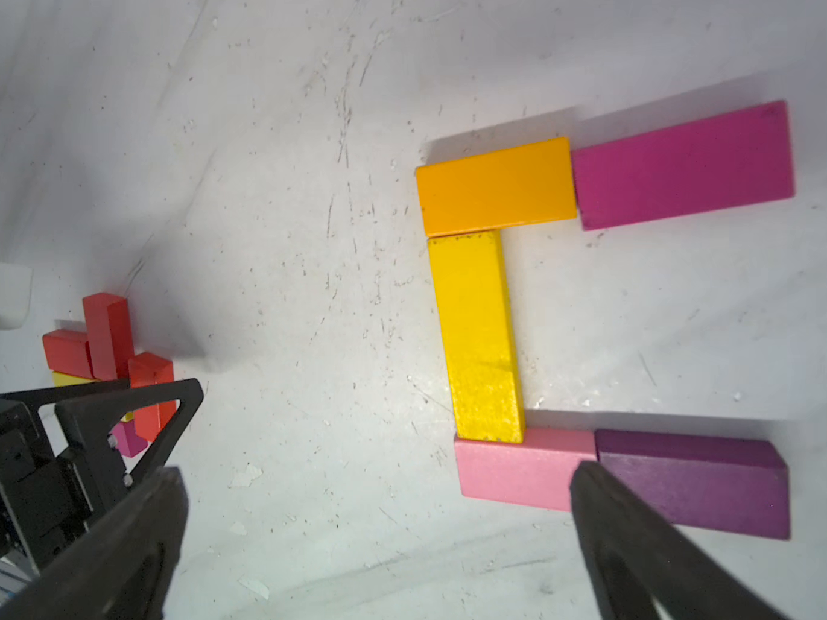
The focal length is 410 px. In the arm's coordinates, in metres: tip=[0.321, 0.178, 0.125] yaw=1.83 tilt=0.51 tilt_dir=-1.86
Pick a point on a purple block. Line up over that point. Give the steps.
Purple block: pixel (713, 483)
Spot straight below the gripper: (470, 337)
Offset right in the image: about 0.093 m
Offset up in the image: about -0.040 m
Image right, in the arm's axes = (cos(yaw), sin(yaw)) = (cos(1.83), sin(1.83)) = (-0.256, 0.967)
Image up, in the arm's axes = (-sin(yaw), cos(yaw)) = (-0.967, -0.256)
Move = offset right * image right + offset up * image up = 0.093 * (-0.256, 0.967) + (-0.040) * (-0.967, -0.256) = (0.015, 0.100) m
Target = tip + move = (0.321, 0.178) + (0.015, 0.100) = (0.336, 0.278) m
Distance to move = sqrt(0.015^2 + 0.100^2) = 0.101 m
Already lined up (within 0.02 m)? 0.101 >= 0.02, so no
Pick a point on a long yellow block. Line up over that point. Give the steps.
Long yellow block: pixel (468, 272)
Spot straight below the gripper: (470, 337)
Offset right in the image: about -0.002 m
Offset up in the image: about 0.027 m
Image right, in the arm's axes = (cos(yaw), sin(yaw)) = (cos(1.83), sin(1.83)) = (-0.256, 0.967)
Image up, in the arm's axes = (-sin(yaw), cos(yaw)) = (-0.967, -0.256)
Move = offset right * image right + offset up * image up = -0.002 * (-0.256, 0.967) + 0.027 * (-0.967, -0.256) = (-0.026, -0.009) m
Target = tip + move = (0.321, 0.178) + (-0.026, -0.009) = (0.295, 0.169) m
Distance to move = sqrt((-0.026)^2 + (-0.009)^2) = 0.028 m
Already lined up (within 0.02 m)? 0.028 >= 0.02, so no
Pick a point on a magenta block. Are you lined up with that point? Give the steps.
Magenta block: pixel (713, 164)
Spot straight below the gripper: (470, 337)
Offset right in the image: about 0.076 m
Offset up in the image: about 0.070 m
Image right, in the arm's axes = (cos(yaw), sin(yaw)) = (cos(1.83), sin(1.83)) = (-0.256, 0.967)
Image up, in the arm's axes = (-sin(yaw), cos(yaw)) = (-0.967, -0.256)
Move = offset right * image right + offset up * image up = 0.076 * (-0.256, 0.967) + 0.070 * (-0.967, -0.256) = (-0.087, 0.056) m
Target = tip + move = (0.321, 0.178) + (-0.087, 0.056) = (0.234, 0.234) m
Distance to move = sqrt((-0.087)^2 + 0.056^2) = 0.103 m
Lined up (within 0.02 m)? 0.103 >= 0.02, so no
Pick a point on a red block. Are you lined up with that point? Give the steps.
Red block: pixel (106, 310)
Spot straight below the gripper: (470, 337)
Offset right in the image: about -0.257 m
Offset up in the image: about -0.027 m (measured in the arm's xy plane; from this camera angle, the point appears above the landing spot)
Image right, in the arm's axes = (cos(yaw), sin(yaw)) = (cos(1.83), sin(1.83)) = (-0.256, 0.967)
Image up, in the arm's axes = (-sin(yaw), cos(yaw)) = (-0.967, -0.256)
Move = offset right * image right + offset up * image up = -0.257 * (-0.256, 0.967) + (-0.027) * (-0.967, -0.256) = (0.092, -0.242) m
Target = tip + move = (0.321, 0.178) + (0.092, -0.242) = (0.413, -0.064) m
Distance to move = sqrt(0.092^2 + (-0.242)^2) = 0.259 m
Lined up (within 0.02 m)? 0.259 >= 0.02, so no
